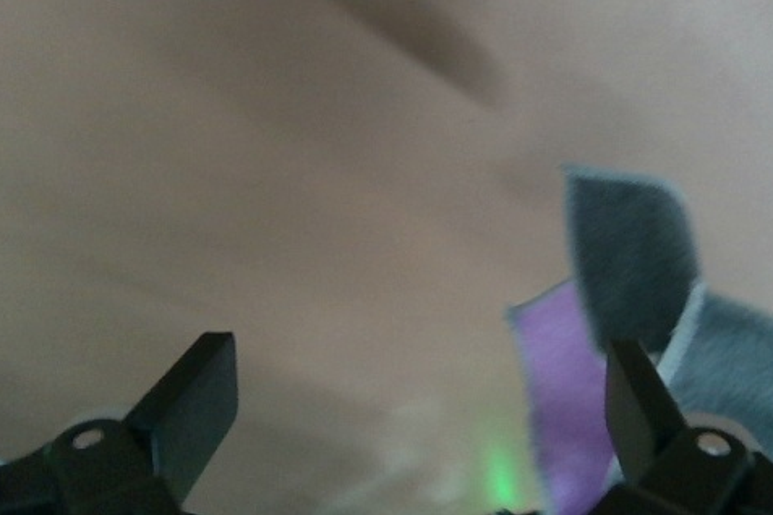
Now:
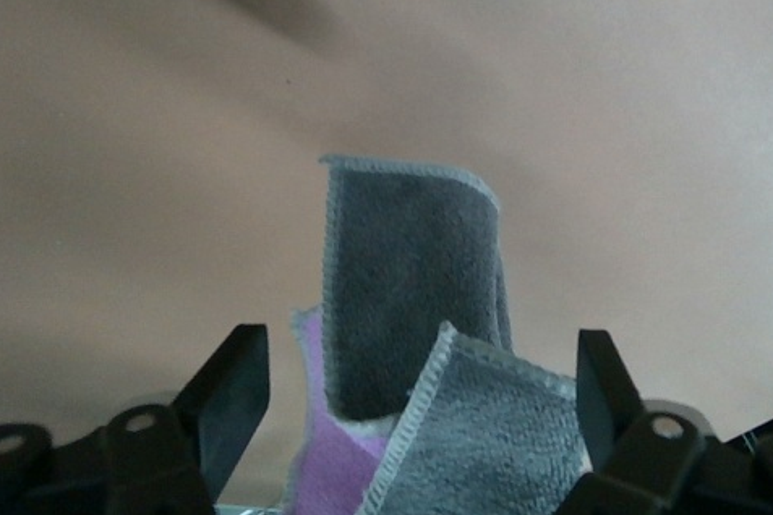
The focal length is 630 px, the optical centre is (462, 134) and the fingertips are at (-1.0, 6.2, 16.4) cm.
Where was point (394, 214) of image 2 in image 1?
[618, 213]
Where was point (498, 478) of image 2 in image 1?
[744, 409]
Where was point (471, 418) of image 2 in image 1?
[721, 357]
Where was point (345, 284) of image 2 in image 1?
[587, 264]
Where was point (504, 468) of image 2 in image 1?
[749, 401]
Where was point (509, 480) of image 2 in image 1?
[754, 410]
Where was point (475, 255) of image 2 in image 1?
[686, 248]
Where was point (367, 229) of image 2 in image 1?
[597, 224]
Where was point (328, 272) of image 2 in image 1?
[577, 259]
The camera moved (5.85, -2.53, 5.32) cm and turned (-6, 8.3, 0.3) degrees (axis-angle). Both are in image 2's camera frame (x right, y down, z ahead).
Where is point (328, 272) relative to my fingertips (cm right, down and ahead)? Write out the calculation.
Same point in image 1: (577, 259)
Lens distortion: small
Without the rotation = (577, 259) rotated by (6, -8.3, -0.3) degrees = (484, 190)
Shift in x = 484 − 328 = 156 px
Pixels from centre = 484 − 462 = 22 px
Depth = (focal length × move right − pixels from centre × move ahead) / shift = (630 × 5.85 − 22 × 5.32) / 156 = (3685.5 − 117.04) / 156 = 3568.46 / 156 = 22.9 cm
Right of the camera = (x − centre x) × depth / focal length = (328 − 462) × 22.9 / 630 = -4.9 cm
Down from the camera = (y − centre y) × depth / focal length = (272 − 134) × 22.9 / 630 = 5.0 cm
Offset = (right, down, depth) − fingertips = (-4.9, 5.0, 22.9) − (-1.0, 6.2, 16.4) = (-3.9, -1.2, 6.5) cm
Is that point where the fingertips would close? no
